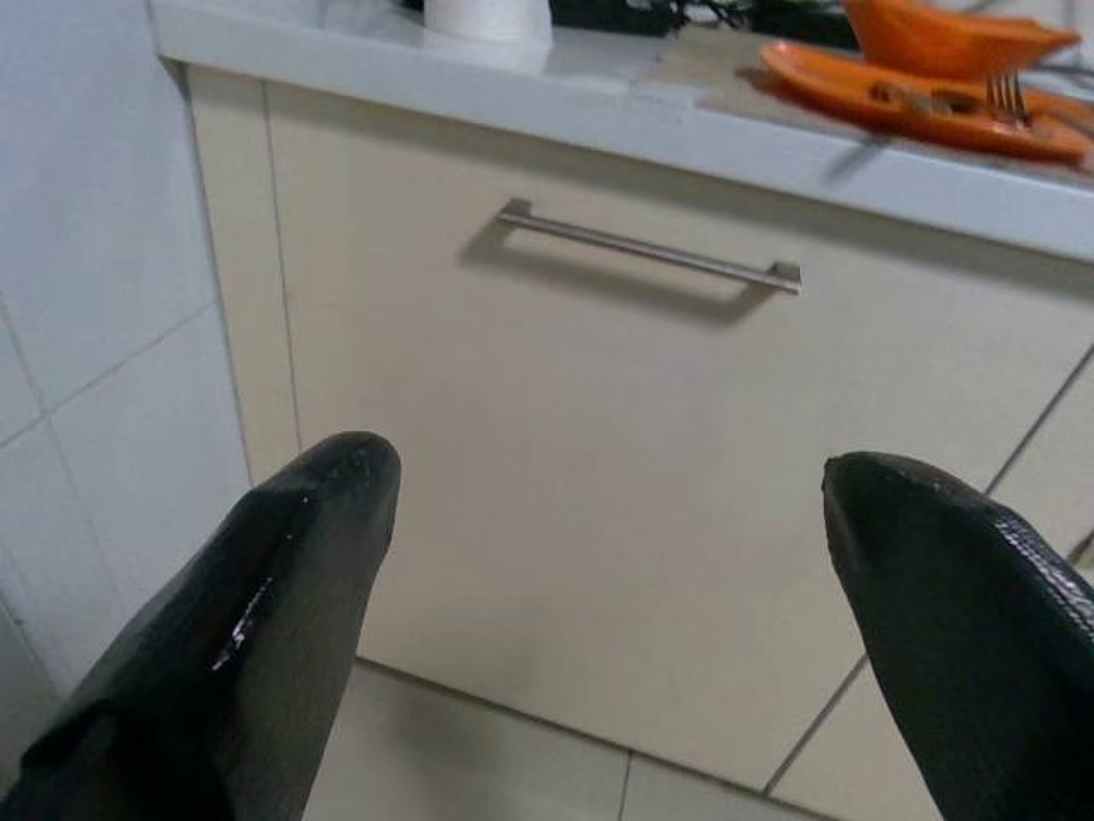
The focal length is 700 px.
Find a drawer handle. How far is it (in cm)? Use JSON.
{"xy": [650, 248], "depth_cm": 43.5}
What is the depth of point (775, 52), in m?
0.48
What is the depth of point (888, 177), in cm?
38.2
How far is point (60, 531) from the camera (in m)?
0.48
